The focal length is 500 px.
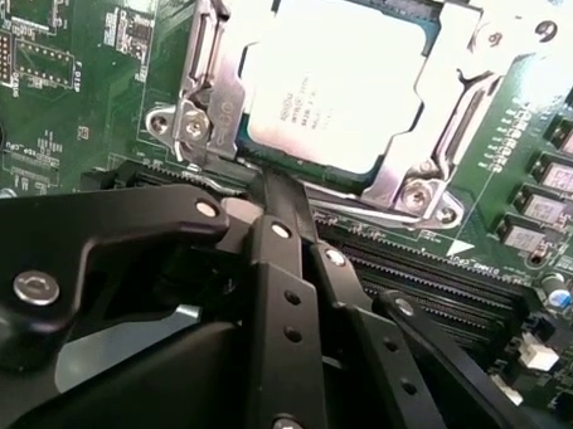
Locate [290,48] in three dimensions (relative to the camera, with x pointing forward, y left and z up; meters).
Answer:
(0.135, -0.001, 0.044)

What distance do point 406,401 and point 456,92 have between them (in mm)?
89

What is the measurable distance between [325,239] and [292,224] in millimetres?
44

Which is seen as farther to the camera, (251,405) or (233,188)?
(233,188)

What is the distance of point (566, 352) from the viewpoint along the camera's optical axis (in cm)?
17.8

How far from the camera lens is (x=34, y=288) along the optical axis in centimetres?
6.8

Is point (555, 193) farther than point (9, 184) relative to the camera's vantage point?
No

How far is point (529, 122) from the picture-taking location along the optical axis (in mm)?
144

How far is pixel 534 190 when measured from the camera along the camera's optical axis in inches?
5.87

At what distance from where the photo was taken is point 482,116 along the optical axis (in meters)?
0.14

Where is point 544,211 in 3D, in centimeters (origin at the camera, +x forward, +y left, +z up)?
(14.9, -7.3, 0.1)

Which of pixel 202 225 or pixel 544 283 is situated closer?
pixel 202 225

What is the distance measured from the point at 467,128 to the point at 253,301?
0.09 metres

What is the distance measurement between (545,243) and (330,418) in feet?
0.36

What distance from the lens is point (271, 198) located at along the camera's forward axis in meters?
0.13

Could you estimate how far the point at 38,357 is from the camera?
0.218ft

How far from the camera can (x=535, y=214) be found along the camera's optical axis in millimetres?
150

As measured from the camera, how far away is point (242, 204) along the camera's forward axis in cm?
12.7

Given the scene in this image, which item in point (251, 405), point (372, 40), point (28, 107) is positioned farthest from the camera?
point (28, 107)

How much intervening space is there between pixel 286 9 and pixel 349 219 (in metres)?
0.07

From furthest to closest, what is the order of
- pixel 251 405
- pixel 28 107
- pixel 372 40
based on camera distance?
pixel 28 107 → pixel 372 40 → pixel 251 405

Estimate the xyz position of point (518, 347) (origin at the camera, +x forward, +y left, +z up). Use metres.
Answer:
(0.163, -0.073, -0.042)

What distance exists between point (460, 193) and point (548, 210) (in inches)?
0.94
